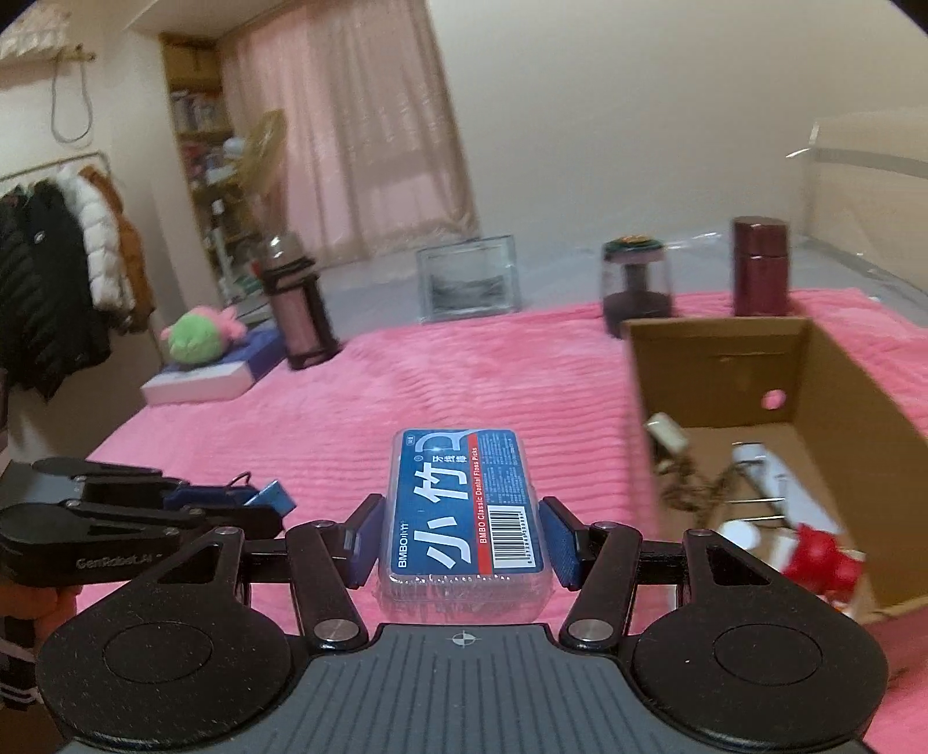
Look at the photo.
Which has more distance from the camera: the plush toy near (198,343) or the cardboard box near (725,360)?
plush toy
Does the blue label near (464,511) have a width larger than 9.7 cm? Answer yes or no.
no
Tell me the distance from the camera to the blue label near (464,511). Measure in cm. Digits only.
13.3
